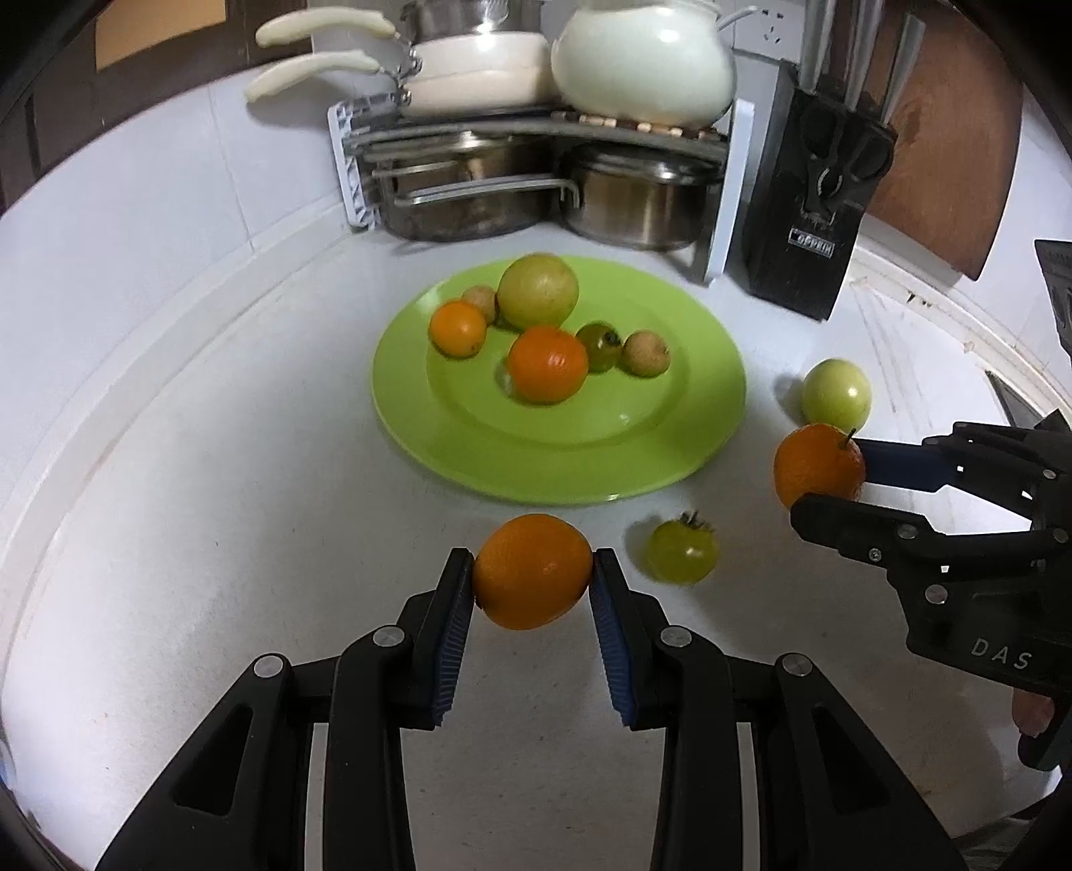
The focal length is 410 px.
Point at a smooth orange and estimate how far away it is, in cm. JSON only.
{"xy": [534, 567], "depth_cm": 10.3}
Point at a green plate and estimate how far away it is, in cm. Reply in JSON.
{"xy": [623, 437], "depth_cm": 20.1}
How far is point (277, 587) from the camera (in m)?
0.159
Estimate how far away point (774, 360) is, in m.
0.252
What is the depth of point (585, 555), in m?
0.112
